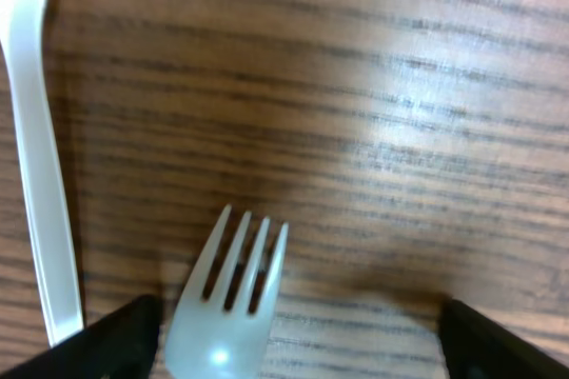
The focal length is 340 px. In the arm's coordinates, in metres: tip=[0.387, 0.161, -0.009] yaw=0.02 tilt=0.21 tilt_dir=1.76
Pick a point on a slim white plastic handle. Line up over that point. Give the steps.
Slim white plastic handle: pixel (42, 191)
Going straight down, the gripper lands at: (298, 305)
Offset right in the image: about -0.068 m
Offset up in the image: about 0.032 m
Image right, in the arm's axes = (cos(yaw), sin(yaw)) = (cos(0.02), sin(0.02)) = (1.000, 0.020)
Image up, in the arm's axes = (-sin(yaw), cos(yaw)) = (-0.020, 1.000)
Move = offset right * image right + offset up * image up = -0.068 * (1.000, 0.020) + 0.032 * (-0.020, 1.000) = (-0.069, 0.031) m
Target = tip + move = (0.387, 0.161) + (-0.069, 0.031) = (0.318, 0.192) m
Distance to move = sqrt((-0.069)^2 + 0.031^2) = 0.076 m
Lined up before moving (within 0.02 m)? 0.076 >= 0.02, so no
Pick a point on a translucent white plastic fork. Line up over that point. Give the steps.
Translucent white plastic fork: pixel (221, 306)
Going straight down, the gripper lands at: (298, 305)
Offset right in the image: about -0.021 m
Offset up in the image: about 0.002 m
Image right, in the arm's axes = (cos(yaw), sin(yaw)) = (cos(0.02), sin(0.02)) = (1.000, 0.020)
Image up, in the arm's axes = (-sin(yaw), cos(yaw)) = (-0.020, 1.000)
Move = offset right * image right + offset up * image up = -0.021 * (1.000, 0.020) + 0.002 * (-0.020, 1.000) = (-0.021, 0.002) m
Target = tip + move = (0.387, 0.161) + (-0.021, 0.002) = (0.366, 0.163) m
Distance to move = sqrt((-0.021)^2 + 0.002^2) = 0.021 m
Lined up before moving (within 0.02 m)? 0.021 >= 0.02, so no
